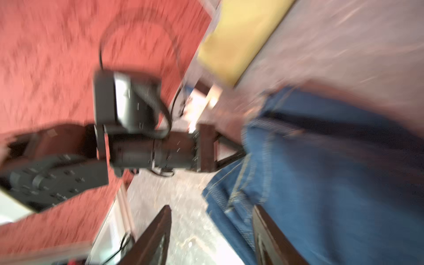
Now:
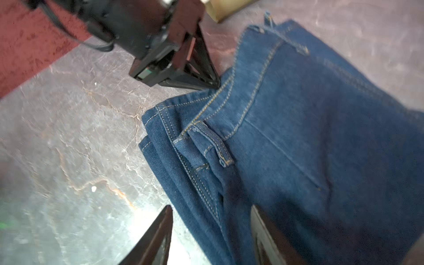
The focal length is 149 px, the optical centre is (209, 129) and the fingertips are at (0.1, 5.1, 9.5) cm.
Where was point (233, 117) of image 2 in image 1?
[259, 186]
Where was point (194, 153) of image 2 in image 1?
[240, 221]
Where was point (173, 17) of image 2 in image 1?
[198, 145]
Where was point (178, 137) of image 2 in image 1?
[228, 206]
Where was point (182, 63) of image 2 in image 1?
[213, 165]
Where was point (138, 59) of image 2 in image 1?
[188, 169]
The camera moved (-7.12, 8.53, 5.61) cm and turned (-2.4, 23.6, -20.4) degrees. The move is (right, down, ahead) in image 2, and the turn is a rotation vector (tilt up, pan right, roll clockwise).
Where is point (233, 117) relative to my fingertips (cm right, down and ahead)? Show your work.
Same point in image 1: (259, 186)
Lens distortion: small
With the camera's turn undone = (259, 186) rotated by (2.4, -23.6, 20.4) degrees = (176, 180)
Disparity in y = 180 - 117 = 63 px
Pixels from centre = 180 - 129 = 51 px
Depth = (focal length * move down - pixels from centre * move ahead) / disparity = (149 * 8.53 - 51 * 5.61) / 63 = (1270.97 - 286.11) / 63 = 984.86 / 63 = 15.6 cm
Right of the camera = (x - centre x) * depth / focal length = (233 - 209) * 15.6 / 149 = 2.5 cm
Down from the camera = (y - centre y) * depth / focal length = (117 - 129) * 15.6 / 149 = -1.3 cm
From the fingertips = (right, down, depth) - fingertips = (2.5, -1.3, 15.6) - (0.1, 5.1, 9.5) = (2.4, -6.4, 6.1) cm
Between the fingers? no
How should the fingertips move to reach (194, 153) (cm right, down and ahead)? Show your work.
Same point in image 1: (240, 221)
Lens distortion: small, but non-square pixels can throw off triangulation
Depth ≈ 15.8 cm
Right of the camera ≈ -1.6 cm
Down from the camera ≈ 2.3 cm
From the fingertips = (right, down, depth) - fingertips = (-1.6, 2.3, 15.8) - (0.1, 5.1, 9.5) = (-1.7, -2.8, 6.3) cm
Between the fingers? no
